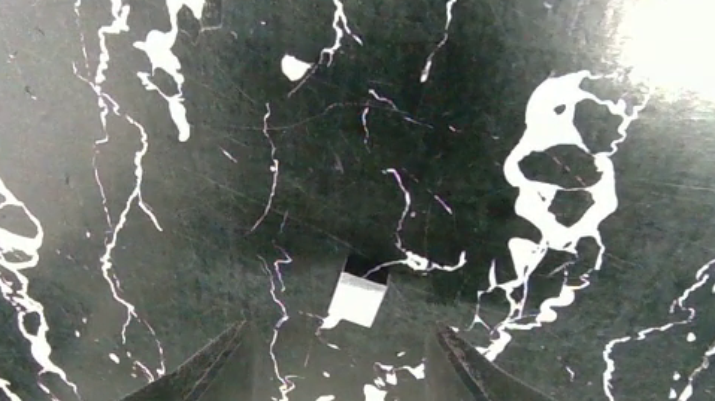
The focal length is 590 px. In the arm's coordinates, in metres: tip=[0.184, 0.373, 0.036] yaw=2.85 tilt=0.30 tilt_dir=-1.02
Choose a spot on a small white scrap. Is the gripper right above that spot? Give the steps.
Small white scrap: pixel (358, 297)
Where the gripper would land: (350, 305)
Offset right in the image ≈ 0.002 m
Offset up in the image ≈ 0.003 m
Image right, in the arm's axes = (cos(yaw), sin(yaw)) = (cos(2.85), sin(2.85)) = (-0.958, 0.287)
Image up, in the arm's axes = (-sin(yaw), cos(yaw)) = (-0.287, -0.958)
Move = offset right × image right + offset up × image up = 0.002 × (-0.958, 0.287) + 0.003 × (-0.287, -0.958) = (-0.003, -0.002) m
New position = tip + move = (0.184, 0.373) + (-0.003, -0.002) = (0.181, 0.371) m
Distance to move = √((-0.003)² + (-0.002)²) = 0.004 m
Lined up (within 0.02 m)? 0.004 < 0.02, so yes
